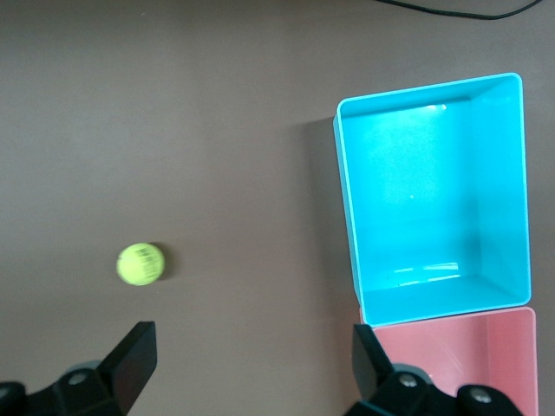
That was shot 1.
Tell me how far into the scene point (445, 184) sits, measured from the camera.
Around 21.4 inches
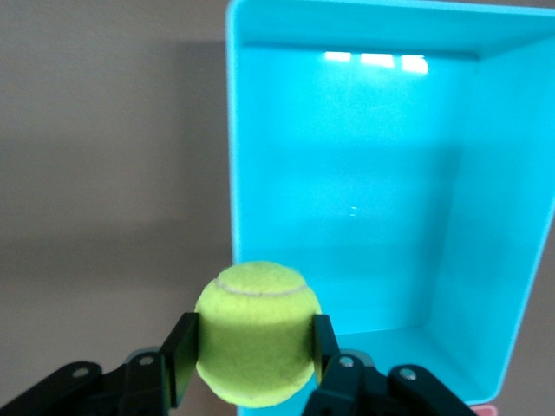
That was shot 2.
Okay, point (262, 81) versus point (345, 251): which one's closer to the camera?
Point (262, 81)
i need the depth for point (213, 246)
Around 12.6 inches
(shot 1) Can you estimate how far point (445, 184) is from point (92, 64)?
Around 23.4 inches
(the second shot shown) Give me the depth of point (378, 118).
Around 12.1 inches
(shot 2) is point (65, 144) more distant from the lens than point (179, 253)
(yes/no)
No
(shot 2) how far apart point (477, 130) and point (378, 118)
Around 4.1 inches
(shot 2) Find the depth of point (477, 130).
Around 12.8 inches
